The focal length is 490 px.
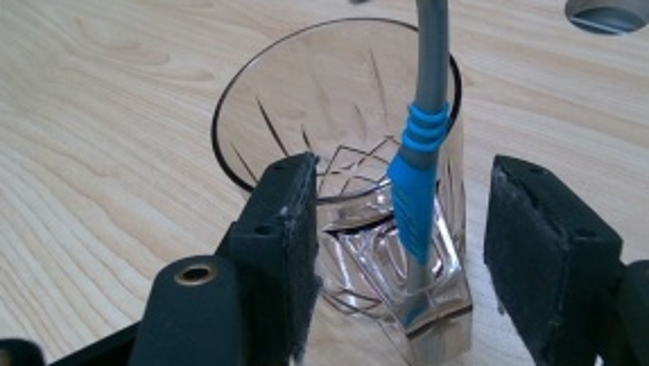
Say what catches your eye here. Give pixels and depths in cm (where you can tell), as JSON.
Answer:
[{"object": "toothbrush", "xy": [419, 168], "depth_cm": 8.7}, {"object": "clear cut-glass tumbler", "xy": [338, 120]}]

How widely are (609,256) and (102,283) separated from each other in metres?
0.251

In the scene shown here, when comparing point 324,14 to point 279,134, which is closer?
point 279,134

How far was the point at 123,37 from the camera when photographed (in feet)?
1.330

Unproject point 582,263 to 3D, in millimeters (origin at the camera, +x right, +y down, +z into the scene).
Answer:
(38, 12, 70)

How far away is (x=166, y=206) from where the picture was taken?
0.282 meters

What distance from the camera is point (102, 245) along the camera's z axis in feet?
0.910

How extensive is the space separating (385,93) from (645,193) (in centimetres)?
12.6

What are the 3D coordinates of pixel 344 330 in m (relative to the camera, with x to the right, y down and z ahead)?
(0.009, 0.063, 0.210)

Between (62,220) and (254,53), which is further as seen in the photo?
(254,53)

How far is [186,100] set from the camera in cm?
33.4

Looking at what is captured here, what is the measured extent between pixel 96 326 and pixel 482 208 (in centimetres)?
19.5

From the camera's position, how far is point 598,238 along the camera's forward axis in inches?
2.74

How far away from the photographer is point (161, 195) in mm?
288

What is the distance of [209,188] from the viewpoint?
0.281m

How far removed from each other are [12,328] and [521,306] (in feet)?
0.871

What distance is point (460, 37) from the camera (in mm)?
299

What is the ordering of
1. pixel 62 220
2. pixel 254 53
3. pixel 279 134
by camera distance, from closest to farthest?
pixel 279 134, pixel 62 220, pixel 254 53
